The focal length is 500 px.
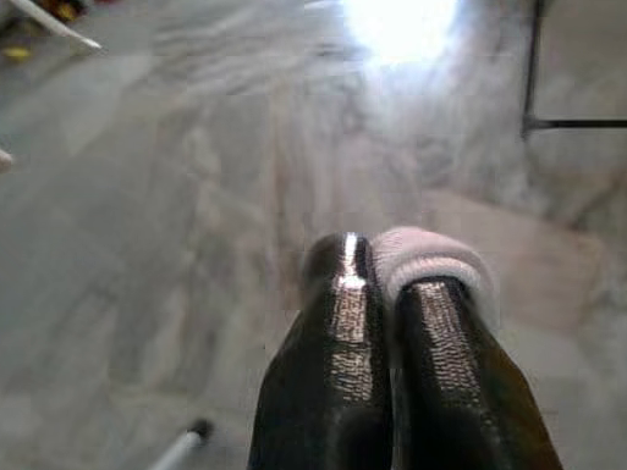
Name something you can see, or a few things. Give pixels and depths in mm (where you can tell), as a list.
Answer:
- marble floor (136, 182)
- white cloth (430, 259): 79 mm

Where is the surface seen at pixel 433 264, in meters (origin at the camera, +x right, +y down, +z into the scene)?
(0.019, 0.005, 0.078)

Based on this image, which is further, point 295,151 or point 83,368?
point 295,151

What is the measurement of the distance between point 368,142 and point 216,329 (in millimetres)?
519

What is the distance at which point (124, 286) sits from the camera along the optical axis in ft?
3.20

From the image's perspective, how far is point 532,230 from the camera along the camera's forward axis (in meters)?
0.88

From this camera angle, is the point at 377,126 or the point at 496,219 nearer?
the point at 496,219

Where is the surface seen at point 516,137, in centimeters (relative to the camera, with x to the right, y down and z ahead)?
(43.1, -20.8, 102.5)

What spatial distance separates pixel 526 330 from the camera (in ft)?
2.57

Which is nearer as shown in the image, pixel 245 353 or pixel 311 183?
pixel 245 353

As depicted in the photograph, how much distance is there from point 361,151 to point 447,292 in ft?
3.38

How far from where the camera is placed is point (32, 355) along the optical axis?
0.92 m

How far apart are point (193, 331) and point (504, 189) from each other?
0.64 meters

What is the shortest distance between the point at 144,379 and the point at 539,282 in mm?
687

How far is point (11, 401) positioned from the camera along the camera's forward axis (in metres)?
0.88

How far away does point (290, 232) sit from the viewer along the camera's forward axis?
0.98 metres

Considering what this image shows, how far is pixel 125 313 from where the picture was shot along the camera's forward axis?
0.94 m

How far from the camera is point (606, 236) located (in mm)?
842
